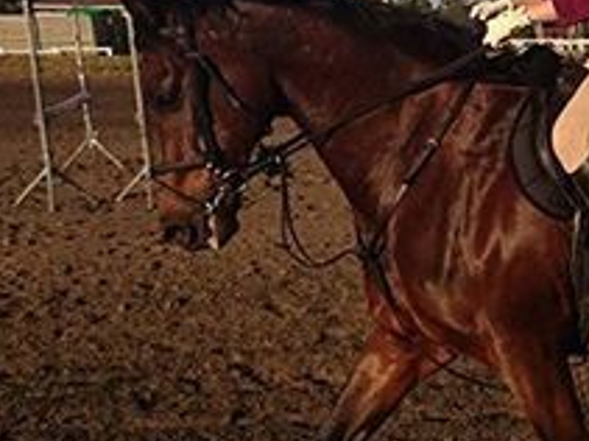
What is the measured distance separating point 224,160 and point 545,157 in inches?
46.4

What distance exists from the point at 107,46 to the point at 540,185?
182 ft

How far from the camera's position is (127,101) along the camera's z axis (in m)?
31.4

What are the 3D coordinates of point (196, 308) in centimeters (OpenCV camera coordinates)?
(-74, 68, 948)

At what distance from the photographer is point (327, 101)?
179 inches

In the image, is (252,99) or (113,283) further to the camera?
(113,283)

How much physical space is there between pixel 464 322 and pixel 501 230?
0.36 meters

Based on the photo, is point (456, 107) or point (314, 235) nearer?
point (456, 107)

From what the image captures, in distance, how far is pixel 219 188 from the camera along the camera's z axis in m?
4.45

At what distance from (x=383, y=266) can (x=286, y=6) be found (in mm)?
1046

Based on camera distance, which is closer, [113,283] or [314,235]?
[113,283]

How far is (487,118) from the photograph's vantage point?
4.46 metres

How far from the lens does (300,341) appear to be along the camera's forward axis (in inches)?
331

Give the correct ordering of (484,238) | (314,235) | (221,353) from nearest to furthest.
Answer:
(484,238) → (221,353) → (314,235)

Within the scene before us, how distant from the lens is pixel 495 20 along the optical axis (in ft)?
14.4

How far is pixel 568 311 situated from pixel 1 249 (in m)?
8.76

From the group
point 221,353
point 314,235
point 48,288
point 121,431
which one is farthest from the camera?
point 314,235

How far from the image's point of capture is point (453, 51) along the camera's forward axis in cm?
461

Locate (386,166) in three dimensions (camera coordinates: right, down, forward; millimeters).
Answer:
(351, -207, 4516)

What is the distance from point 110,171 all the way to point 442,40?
14003 mm

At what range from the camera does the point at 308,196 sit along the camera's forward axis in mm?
15823

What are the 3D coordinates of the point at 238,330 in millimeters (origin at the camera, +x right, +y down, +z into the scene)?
(-385, 792, 8750)

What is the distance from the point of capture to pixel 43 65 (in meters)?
45.3
